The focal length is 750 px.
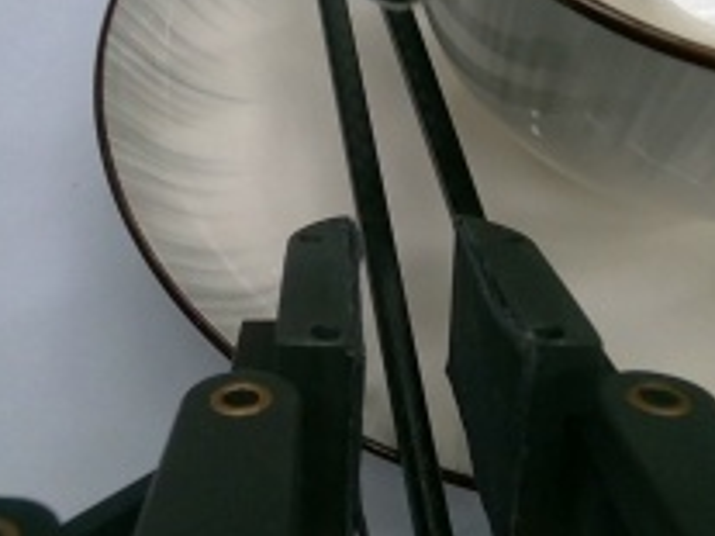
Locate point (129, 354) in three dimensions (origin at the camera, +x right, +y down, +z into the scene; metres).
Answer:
(-0.045, 0.017, 0.147)

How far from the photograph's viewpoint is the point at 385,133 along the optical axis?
0.164 meters

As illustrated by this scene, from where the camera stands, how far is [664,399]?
73 mm

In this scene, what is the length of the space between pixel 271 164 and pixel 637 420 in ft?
0.349

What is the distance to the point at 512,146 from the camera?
0.530ft

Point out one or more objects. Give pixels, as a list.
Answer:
- chopsticks (354,84)

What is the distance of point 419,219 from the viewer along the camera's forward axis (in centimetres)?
15.3

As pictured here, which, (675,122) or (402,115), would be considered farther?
(402,115)

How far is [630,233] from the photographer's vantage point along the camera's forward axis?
0.152 metres

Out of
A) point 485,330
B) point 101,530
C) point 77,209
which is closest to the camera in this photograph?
point 101,530

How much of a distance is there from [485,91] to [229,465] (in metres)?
0.082

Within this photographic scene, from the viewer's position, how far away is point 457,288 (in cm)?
9.6

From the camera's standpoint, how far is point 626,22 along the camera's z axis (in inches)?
3.52

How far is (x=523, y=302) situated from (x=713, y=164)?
0.040m

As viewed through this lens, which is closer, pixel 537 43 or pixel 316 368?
pixel 316 368

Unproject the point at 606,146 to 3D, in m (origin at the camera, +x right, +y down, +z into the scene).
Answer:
(0.036, -0.018, 0.110)

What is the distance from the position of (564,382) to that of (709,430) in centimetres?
1.4

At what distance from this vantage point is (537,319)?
0.079 metres
